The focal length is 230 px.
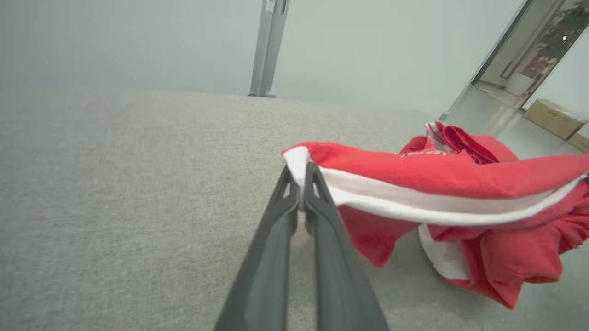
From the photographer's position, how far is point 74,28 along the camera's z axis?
17.83 inches

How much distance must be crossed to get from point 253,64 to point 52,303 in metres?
0.646

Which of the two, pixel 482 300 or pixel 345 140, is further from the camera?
pixel 345 140

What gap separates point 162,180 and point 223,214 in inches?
2.54

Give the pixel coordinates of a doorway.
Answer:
(520, 59)

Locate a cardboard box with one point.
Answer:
(552, 118)

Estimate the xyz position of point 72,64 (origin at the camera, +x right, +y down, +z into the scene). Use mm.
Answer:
(-511, -218, 492)

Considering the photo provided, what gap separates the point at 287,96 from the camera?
77.0 cm

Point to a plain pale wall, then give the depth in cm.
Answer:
[138,36], 50.9 cm

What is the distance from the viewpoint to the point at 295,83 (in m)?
0.750

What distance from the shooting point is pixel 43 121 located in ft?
0.700

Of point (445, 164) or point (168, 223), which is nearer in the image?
point (445, 164)

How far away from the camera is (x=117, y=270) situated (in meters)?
0.136

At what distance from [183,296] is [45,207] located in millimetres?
122

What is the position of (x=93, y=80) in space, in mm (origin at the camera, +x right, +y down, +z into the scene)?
(-490, -191, 527)

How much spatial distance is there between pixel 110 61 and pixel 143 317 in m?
0.621

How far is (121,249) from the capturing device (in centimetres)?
14.5

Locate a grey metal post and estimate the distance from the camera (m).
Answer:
(267, 46), 0.639 m

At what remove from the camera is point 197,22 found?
0.535 meters

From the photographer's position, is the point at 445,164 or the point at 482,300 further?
the point at 482,300

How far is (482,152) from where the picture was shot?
1.137 ft
